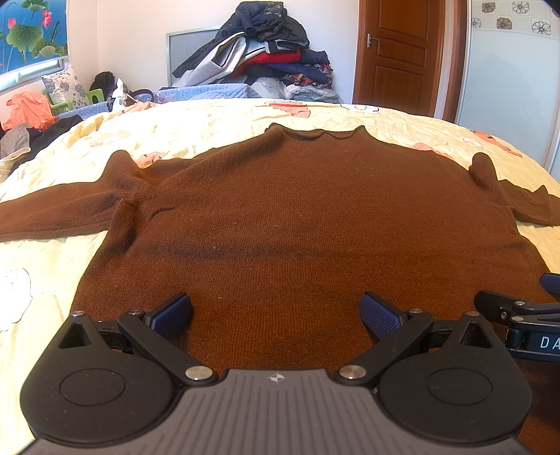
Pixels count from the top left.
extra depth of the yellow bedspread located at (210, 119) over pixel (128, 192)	243 mm
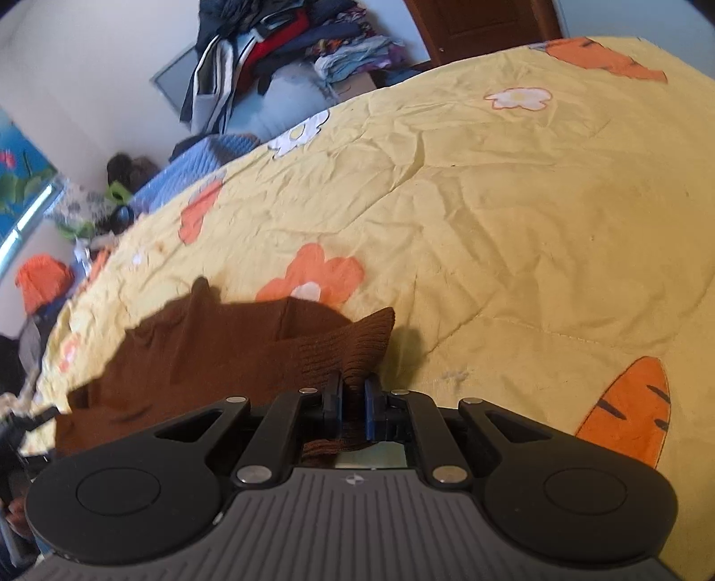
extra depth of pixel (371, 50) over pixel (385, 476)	1333 mm
